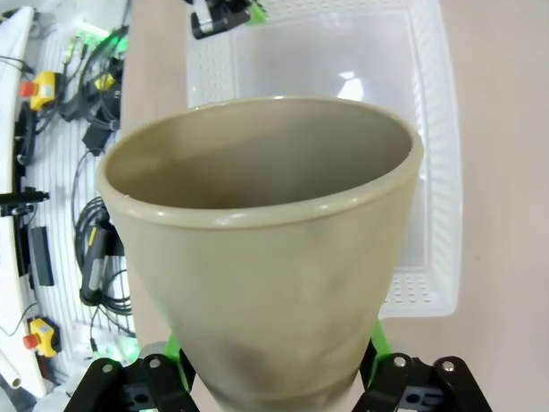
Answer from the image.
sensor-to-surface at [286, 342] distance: 72 millimeters
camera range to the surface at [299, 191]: 125 millimeters
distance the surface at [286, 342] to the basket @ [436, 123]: 282 millimeters
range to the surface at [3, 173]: 642 millimeters
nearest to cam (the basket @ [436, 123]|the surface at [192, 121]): the surface at [192, 121]
